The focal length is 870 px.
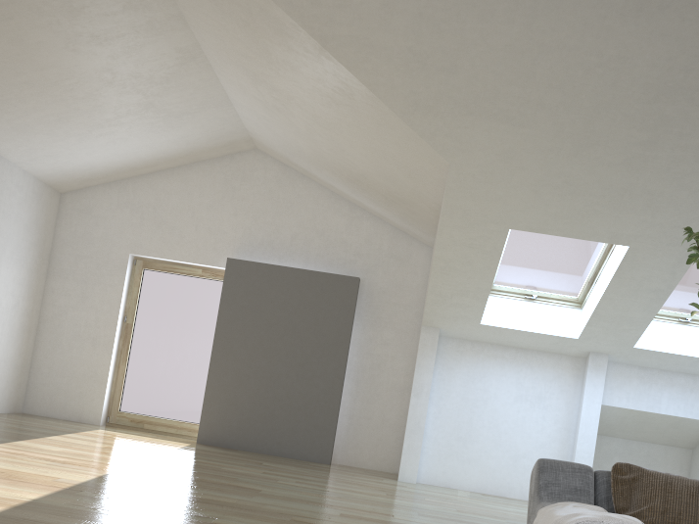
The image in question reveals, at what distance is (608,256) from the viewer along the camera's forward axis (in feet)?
27.3

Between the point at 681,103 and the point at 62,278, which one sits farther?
the point at 62,278

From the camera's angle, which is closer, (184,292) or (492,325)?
(492,325)

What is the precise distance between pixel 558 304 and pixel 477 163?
9.33 feet

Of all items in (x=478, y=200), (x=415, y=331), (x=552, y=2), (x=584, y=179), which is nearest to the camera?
(x=552, y=2)

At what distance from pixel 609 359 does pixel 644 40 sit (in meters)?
4.64

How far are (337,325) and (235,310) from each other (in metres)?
1.23

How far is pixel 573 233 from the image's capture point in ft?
24.8

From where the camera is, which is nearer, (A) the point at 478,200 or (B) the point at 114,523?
(B) the point at 114,523

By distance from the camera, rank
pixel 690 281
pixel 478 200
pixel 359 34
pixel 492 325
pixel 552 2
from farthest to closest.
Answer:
pixel 492 325, pixel 690 281, pixel 478 200, pixel 359 34, pixel 552 2

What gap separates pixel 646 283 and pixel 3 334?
6.99 m

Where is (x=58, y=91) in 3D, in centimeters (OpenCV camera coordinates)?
(-268, -155, 828)

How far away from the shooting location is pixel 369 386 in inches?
411

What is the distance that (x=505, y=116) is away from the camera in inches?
255

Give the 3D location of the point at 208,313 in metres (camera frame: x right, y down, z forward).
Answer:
(-1.77, 0.66, 10.93)

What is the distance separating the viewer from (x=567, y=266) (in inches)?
344

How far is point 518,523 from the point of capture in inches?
273

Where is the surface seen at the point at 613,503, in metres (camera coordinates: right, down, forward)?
(0.91, 0.83, 2.90)

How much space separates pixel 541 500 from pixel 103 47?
19.9 ft

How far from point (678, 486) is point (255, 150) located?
28.8 ft

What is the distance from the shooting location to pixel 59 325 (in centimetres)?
1080

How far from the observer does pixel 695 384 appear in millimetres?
9405

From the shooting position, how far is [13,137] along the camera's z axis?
9.08m
